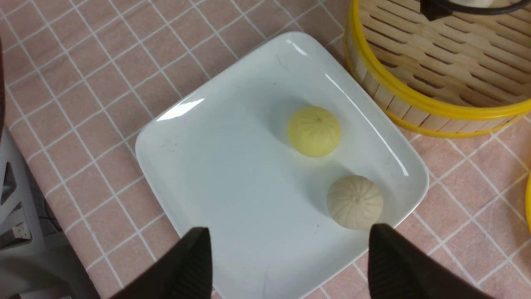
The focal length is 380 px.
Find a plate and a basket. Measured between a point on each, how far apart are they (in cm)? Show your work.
Plate: at (235, 183), depth ≈ 40.8 cm
Basket: at (441, 69), depth ≈ 40.1 cm
Gap across the image ≈ 25.1 cm
Depth gap = 40.8 − 40.1 = 0.7 cm
Total distance = √(gap across the image² + depth gap²) = √(25.1² + 0.7²) = 25.1 cm
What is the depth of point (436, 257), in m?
0.373
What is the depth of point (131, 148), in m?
0.433
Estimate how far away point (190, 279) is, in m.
0.094
